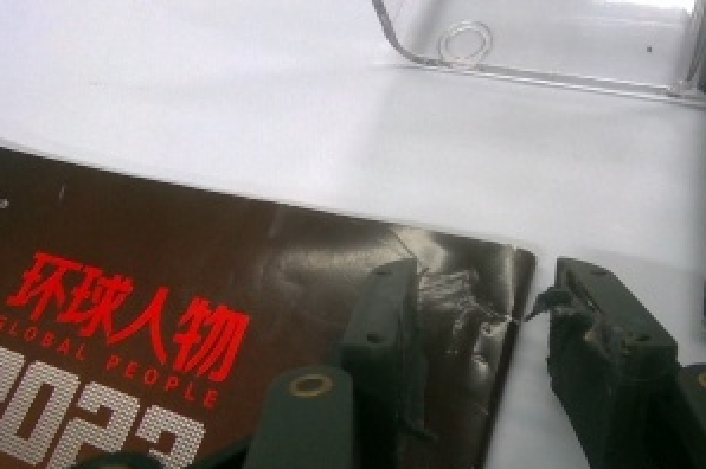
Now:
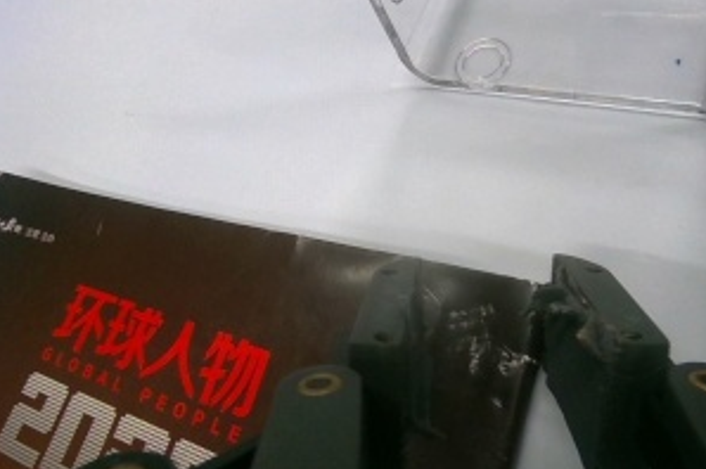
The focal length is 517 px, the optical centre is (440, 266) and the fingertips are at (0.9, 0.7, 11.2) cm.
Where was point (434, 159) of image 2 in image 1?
[417, 134]
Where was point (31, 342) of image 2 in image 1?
out of view
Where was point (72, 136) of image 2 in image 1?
[30, 102]
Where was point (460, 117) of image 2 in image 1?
[443, 94]
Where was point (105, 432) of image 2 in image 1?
[67, 401]
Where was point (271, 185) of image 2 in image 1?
[248, 156]
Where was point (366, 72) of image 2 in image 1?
[347, 48]
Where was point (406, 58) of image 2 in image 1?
[392, 35]
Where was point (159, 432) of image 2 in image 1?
[128, 399]
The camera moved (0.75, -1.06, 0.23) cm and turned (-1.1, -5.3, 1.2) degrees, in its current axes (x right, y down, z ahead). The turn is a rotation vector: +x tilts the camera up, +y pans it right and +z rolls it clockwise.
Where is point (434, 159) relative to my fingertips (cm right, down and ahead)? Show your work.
Match in image 1: (417, 134)
Lens distortion: small
Without the rotation = (417, 134) rotated by (1.1, 5.3, -1.2) degrees = (462, 123)
Disparity in y = 123 - 159 = -36 px
Pixels from centre = 123 - 266 = -143 px
Depth = (focal length × move down - pixels from centre × move ahead) / disparity = (517 × (-1.06) - (-143) × 0.23) / (-36) = (-548.02 - (-32.89)) / (-36) = -515.13 / (-36) = 14.3 cm
Right of the camera = (x - centre x) × depth / focal length = (434 - 440) × 14.3 / 517 = -0.2 cm
Down from the camera = (y - centre y) × depth / focal length = (159 - 266) × 14.3 / 517 = -3.0 cm
Offset = (right, down, depth) - fingertips = (-0.2, -3.0, 14.3) - (0.9, 0.7, 11.2) = (-1.1, -3.7, 3.1) cm
Is that point where the fingertips would close? no
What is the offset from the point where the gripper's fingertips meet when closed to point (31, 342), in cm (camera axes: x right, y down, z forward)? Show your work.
Match in image 1: out of view, so can't triangulate
Depth ≈ 15.6 cm
Right of the camera ≈ -12.5 cm
Down from the camera ≈ 2.3 cm
Offset = (right, down, depth) - fingertips = (-12.5, 2.3, 15.6) - (0.9, 0.7, 11.2) = (-13.4, 1.6, 4.4) cm
Is that point where the fingertips would close? no
